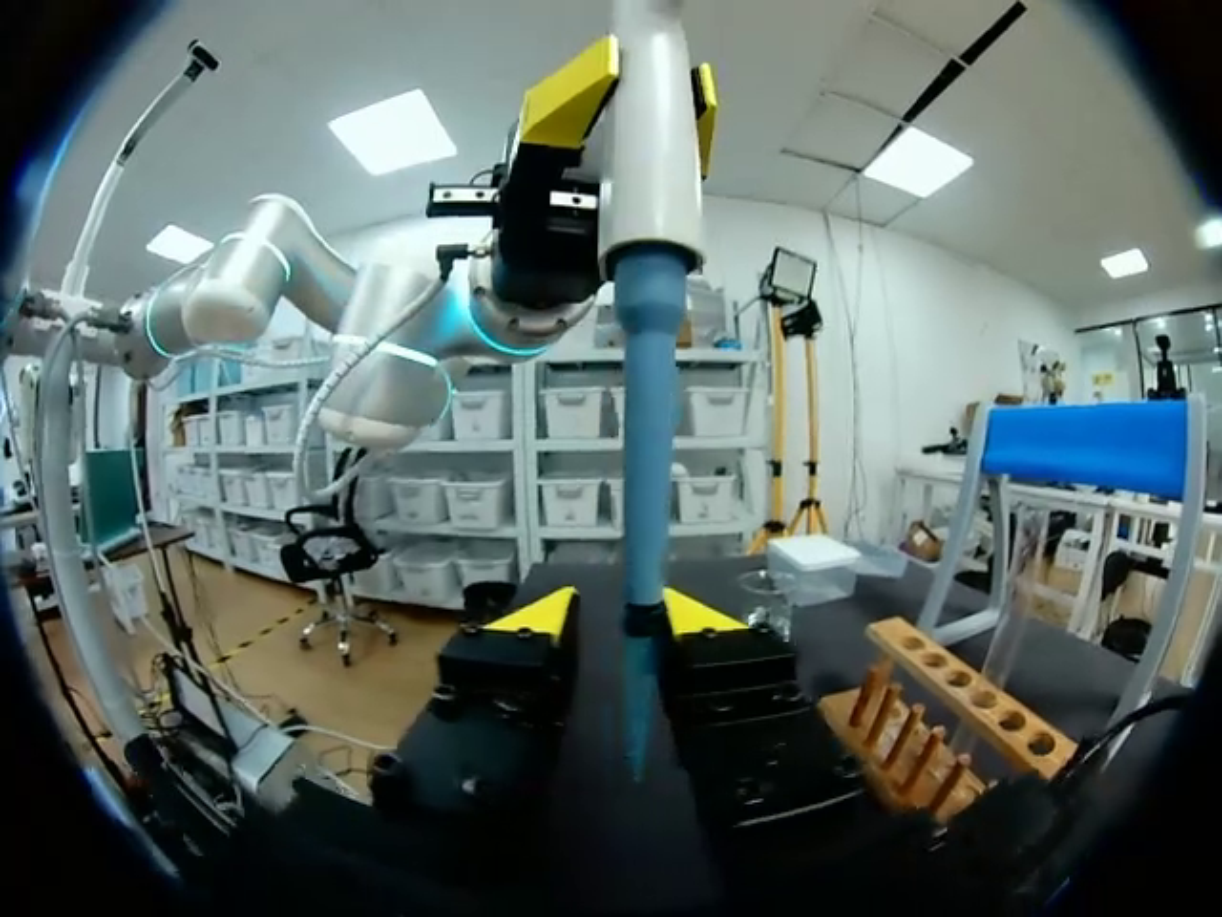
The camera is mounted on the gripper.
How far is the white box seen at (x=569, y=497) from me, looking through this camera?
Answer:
Close to 6.1 feet.
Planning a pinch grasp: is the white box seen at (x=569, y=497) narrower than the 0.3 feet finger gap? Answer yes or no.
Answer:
no
